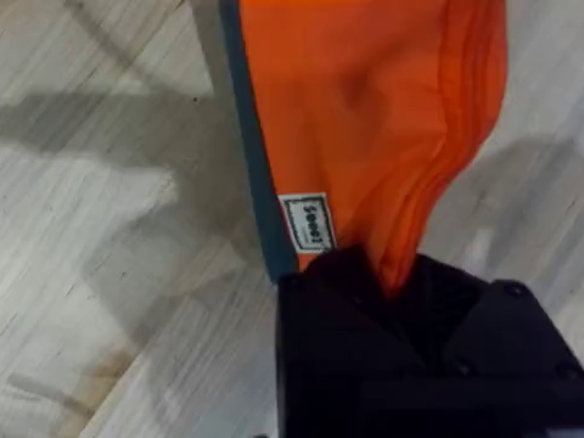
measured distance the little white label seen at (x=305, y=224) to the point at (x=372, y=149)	4.2 cm
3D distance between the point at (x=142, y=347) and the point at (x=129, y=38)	15.8 cm
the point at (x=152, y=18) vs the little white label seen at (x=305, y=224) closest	The little white label seen at (x=305, y=224)
